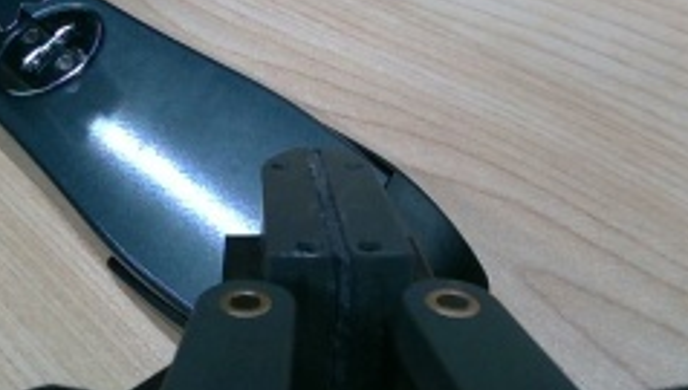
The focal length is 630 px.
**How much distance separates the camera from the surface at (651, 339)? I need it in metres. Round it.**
0.12 m

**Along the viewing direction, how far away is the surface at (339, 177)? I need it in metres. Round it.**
0.09 m

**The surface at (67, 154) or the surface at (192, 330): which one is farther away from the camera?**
the surface at (67, 154)

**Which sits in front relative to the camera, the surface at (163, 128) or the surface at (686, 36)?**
the surface at (163, 128)

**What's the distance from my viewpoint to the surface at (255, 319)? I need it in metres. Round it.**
0.07 m

